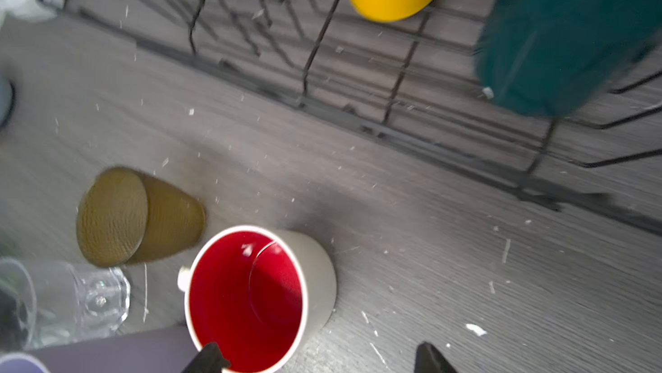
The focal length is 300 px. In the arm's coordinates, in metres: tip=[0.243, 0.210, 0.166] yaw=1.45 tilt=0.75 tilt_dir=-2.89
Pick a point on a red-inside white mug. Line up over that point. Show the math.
Red-inside white mug: pixel (259, 280)
Spot straight below the gripper: (381, 296)
Offset right in the image ≈ -0.102 m
Offset up in the image ≈ 0.012 m
Image right, in the arm's axes = (cos(yaw), sin(yaw)) = (cos(1.45), sin(1.45)) = (0.121, 0.993)
Image up, in the arm's axes = (-sin(yaw), cos(yaw)) = (-0.993, 0.121)
Move = offset right × image right + offset up × image up = -0.102 × (0.121, 0.993) + 0.012 × (-0.993, 0.121) = (-0.024, -0.100) m
Goal = tip + move = (0.243, 0.210) + (-0.024, -0.100) = (0.219, 0.110) m
Length of the move = √((-0.024)² + (-0.100)²) = 0.103 m
Lined up before the move (within 0.02 m)? 0.103 ≥ 0.02, so no
